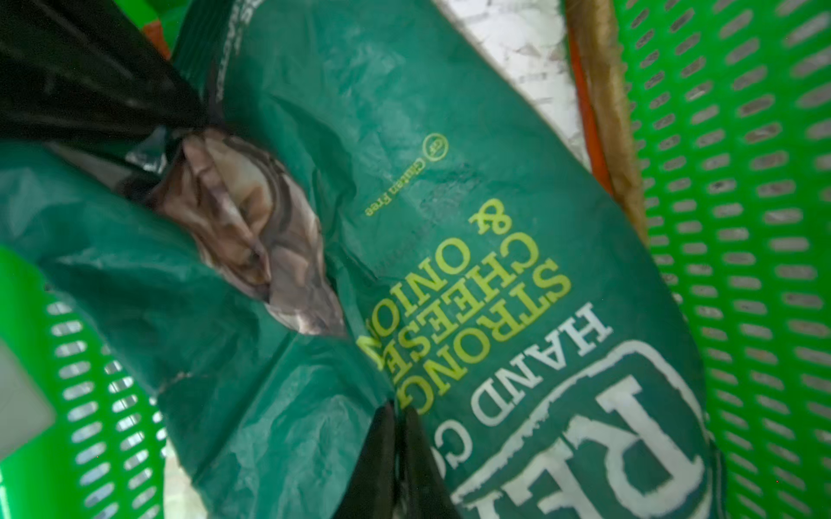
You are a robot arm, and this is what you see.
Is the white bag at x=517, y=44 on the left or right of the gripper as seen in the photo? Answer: right
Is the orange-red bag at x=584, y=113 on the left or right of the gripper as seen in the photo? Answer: right
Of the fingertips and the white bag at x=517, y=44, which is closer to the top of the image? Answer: the white bag at x=517, y=44
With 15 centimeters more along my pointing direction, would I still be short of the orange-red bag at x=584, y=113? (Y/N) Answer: N
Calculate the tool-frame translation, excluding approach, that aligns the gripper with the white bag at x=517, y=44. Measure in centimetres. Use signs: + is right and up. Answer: [4.9, 10.7]
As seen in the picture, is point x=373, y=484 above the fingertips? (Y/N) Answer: N
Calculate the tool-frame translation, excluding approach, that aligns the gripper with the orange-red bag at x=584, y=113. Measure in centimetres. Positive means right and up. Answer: [7.7, 8.3]
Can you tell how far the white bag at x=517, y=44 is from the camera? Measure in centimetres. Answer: 12.2
